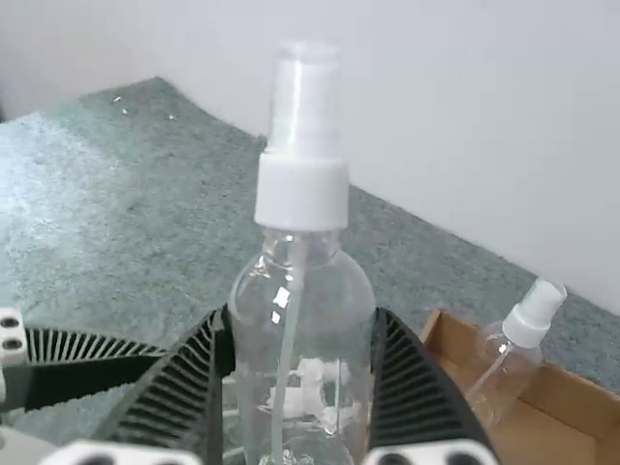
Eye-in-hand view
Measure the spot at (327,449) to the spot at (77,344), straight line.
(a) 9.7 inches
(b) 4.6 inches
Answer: b
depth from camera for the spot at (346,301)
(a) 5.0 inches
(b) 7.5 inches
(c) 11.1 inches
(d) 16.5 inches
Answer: a
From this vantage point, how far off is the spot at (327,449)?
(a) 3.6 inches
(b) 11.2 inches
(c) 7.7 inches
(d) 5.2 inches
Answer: d
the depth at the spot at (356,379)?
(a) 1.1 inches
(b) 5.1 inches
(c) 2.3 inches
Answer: b
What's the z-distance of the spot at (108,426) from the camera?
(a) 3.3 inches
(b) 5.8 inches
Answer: a
